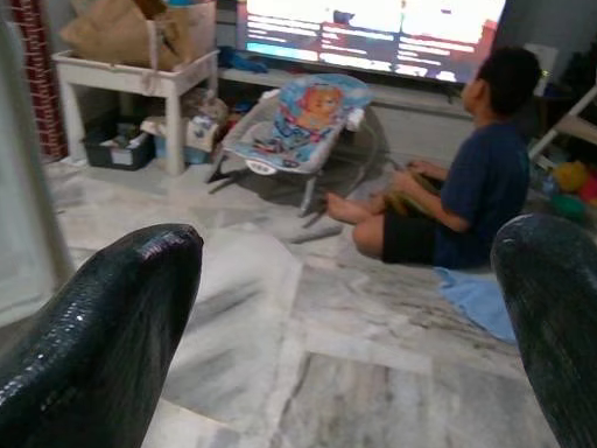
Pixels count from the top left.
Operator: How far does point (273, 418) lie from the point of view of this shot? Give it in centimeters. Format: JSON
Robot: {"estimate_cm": 98.1}
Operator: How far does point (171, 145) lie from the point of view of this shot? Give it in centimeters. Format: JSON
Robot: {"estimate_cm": 173.3}
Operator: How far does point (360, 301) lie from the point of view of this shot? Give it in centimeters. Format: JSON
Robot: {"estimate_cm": 128.2}
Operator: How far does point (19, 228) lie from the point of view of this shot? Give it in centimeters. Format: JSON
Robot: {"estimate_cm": 77.2}
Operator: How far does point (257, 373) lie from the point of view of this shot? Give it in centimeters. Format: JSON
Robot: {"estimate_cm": 106.5}
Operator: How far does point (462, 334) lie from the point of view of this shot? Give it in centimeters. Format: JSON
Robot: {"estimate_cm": 120.8}
